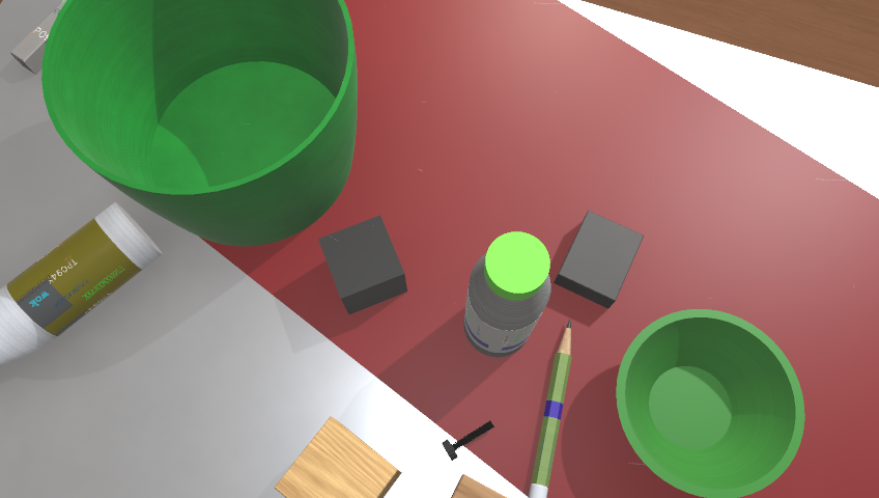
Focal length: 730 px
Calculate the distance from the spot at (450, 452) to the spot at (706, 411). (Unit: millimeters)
156
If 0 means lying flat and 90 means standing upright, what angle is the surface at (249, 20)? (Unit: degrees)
82
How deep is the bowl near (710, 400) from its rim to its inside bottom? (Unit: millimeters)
34
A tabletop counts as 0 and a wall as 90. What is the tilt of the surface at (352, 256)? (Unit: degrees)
0
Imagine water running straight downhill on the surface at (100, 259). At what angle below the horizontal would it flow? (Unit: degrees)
31
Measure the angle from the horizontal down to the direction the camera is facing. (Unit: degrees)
71
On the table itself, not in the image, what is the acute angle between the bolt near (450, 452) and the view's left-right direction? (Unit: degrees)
31
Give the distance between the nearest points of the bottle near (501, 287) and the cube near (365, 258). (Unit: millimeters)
39
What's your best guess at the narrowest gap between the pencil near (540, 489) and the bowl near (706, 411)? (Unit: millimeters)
35
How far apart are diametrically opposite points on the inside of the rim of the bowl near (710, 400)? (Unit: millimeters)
94
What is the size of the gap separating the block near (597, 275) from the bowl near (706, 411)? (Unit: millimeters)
29
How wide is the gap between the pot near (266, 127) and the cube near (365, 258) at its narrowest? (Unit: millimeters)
20
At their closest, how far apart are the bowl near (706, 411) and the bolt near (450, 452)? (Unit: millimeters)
74
